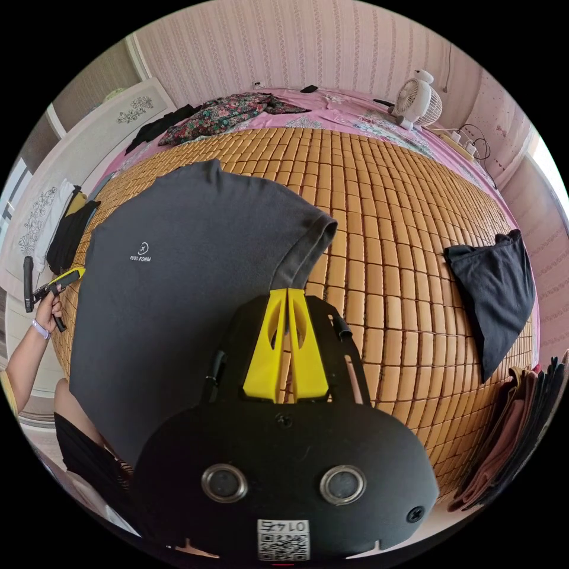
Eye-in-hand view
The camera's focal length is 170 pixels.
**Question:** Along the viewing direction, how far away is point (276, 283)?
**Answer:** I'd say 7.3in.

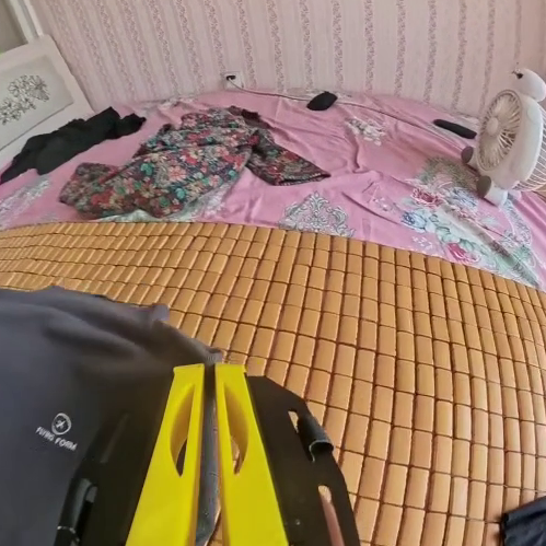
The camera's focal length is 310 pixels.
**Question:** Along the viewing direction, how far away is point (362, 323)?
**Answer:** I'd say 14.4in.

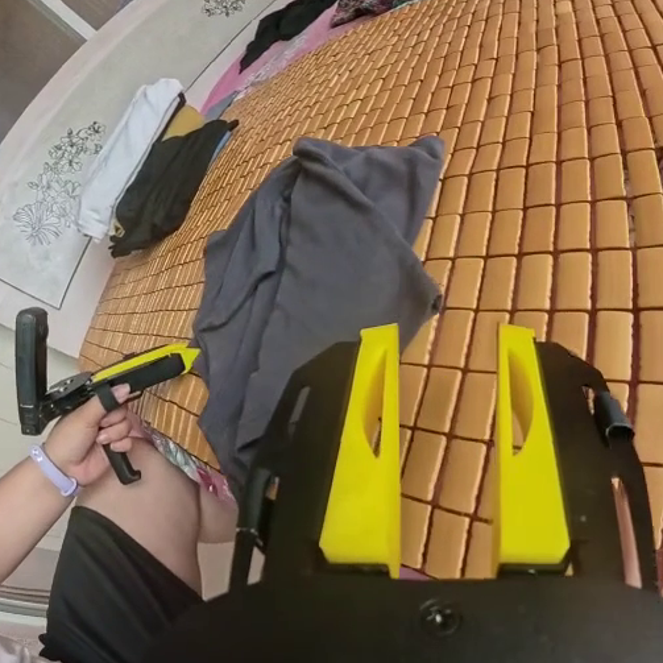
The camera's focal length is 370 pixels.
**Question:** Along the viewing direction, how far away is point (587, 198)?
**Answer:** I'd say 7.3in.

